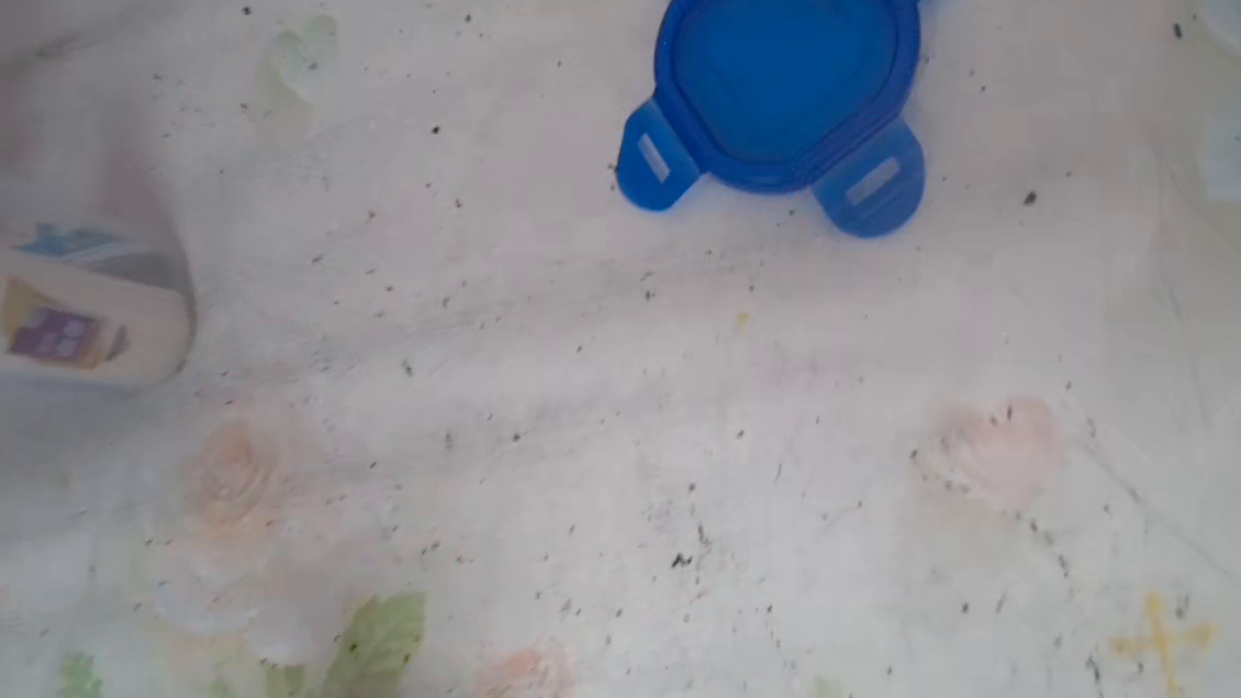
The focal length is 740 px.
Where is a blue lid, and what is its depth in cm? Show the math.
Position in the image: (789, 30)
Opposite edges: (661, 29), (913, 77)
Size in pixels = √((913 − 661)² + (77 − 29)²) = 257 px
Real size ≈ 8.7 cm
Distance = focal length × real size / size in pixels = 740 × 8.7 / 257 = 25.1 cm
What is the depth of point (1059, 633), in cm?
21.6
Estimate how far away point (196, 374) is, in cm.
30.4
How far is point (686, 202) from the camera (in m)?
0.26
